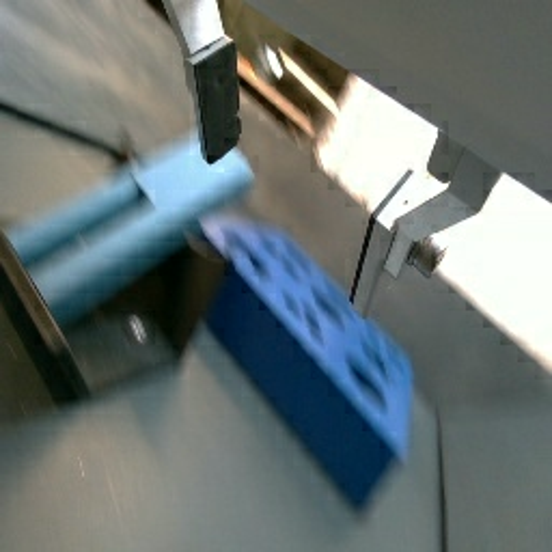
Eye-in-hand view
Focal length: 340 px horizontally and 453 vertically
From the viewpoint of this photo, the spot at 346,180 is 0.650 meters away.
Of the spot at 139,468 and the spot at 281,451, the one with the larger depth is the spot at 281,451.
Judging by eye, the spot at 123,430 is 0.176 meters from the camera.
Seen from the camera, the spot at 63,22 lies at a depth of 0.402 meters.
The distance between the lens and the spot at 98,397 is 0.179 meters.
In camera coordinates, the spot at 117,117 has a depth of 0.458 meters.
